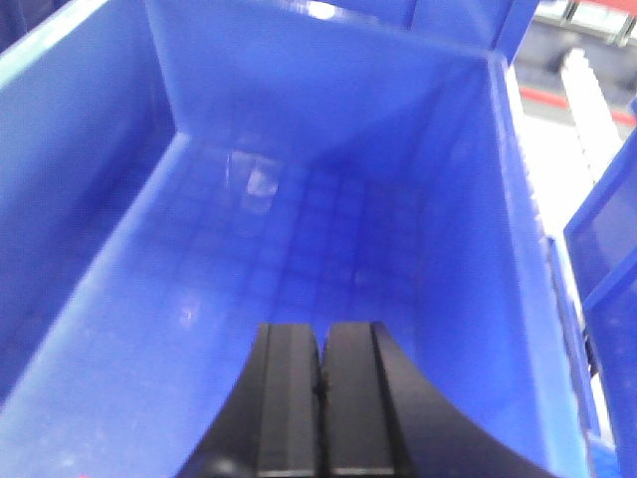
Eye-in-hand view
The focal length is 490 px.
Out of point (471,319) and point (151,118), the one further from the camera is point (151,118).
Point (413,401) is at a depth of 8.4 cm.
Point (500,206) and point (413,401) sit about 27.2 cm from each other.
